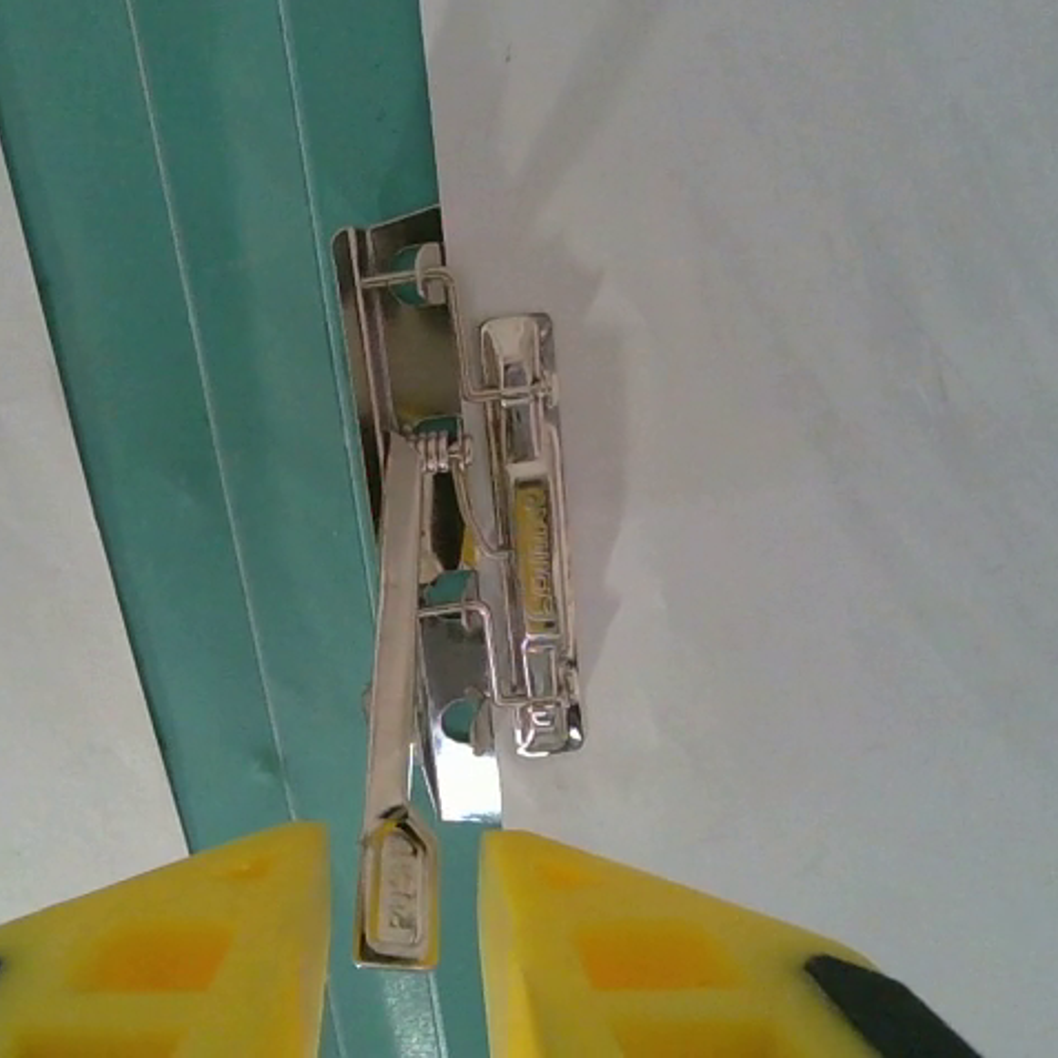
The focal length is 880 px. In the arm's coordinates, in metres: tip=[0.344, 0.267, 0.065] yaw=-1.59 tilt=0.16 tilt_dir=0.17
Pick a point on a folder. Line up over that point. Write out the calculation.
Folder: pixel (205, 327)
Spot straight below the gripper: (406, 870)
Gap right in the picture ≈ -0.031 m
Gap up in the picture ≈ 0.055 m
Picture right, in the arm's axes = (cos(yaw), sin(yaw)) = (cos(-1.59), sin(-1.59)) = (-0.019, -1.000)
Picture up, in the arm's axes = (-sin(yaw), cos(yaw)) = (1.000, -0.019)
Move = gap right × picture right + gap up × picture up = -0.031 × (-0.019, -1.000) + 0.055 × (1.000, -0.019) = (0.056, 0.030) m
Target = tip + move = (0.344, 0.267) + (0.056, 0.030) = (0.400, 0.297) m
Distance to move = √(0.056² + 0.030²) = 0.064 m
Lined up before the move (within 0.02 m)? 0.064 ≥ 0.02, so no
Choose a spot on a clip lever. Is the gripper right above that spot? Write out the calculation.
Clip lever: pixel (398, 637)
Spot straight below the gripper: (406, 870)
Gap right in the picture ≈ -0.001 m
Gap up in the picture ≈ 0.018 m
Picture right, in the arm's axes = (cos(yaw), sin(yaw)) = (cos(-1.59), sin(-1.59)) = (-0.019, -1.000)
Picture up, in the arm's axes = (-sin(yaw), cos(yaw)) = (1.000, -0.019)
Move = gap right × picture right + gap up × picture up = -0.001 × (-0.019, -1.000) + 0.018 × (1.000, -0.019) = (0.018, 0.001) m
Target = tip + move = (0.344, 0.267) + (0.018, 0.001) = (0.362, 0.268) m
Distance to move = √(0.018² + 0.001²) = 0.018 m
Lined up (within 0.02 m)? 0.018 < 0.02, so yes
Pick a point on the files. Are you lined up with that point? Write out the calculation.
Files: pixel (191, 393)
Spot straight below the gripper: (406, 870)
Gap right in the picture ≈ -0.033 m
Gap up in the picture ≈ 0.045 m
Picture right, in the arm's axes = (cos(yaw), sin(yaw)) = (cos(-1.59), sin(-1.59)) = (-0.019, -1.000)
Picture up, in the arm's axes = (-sin(yaw), cos(yaw)) = (1.000, -0.019)
Move = gap right × picture right + gap up × picture up = -0.033 × (-0.019, -1.000) + 0.045 × (1.000, -0.019) = (0.046, 0.032) m
Target = tip + move = (0.344, 0.267) + (0.046, 0.032) = (0.390, 0.299) m
Distance to move = √(0.046² + 0.032²) = 0.056 m
Lined up (within 0.02 m)? 0.056 ≥ 0.02, so no
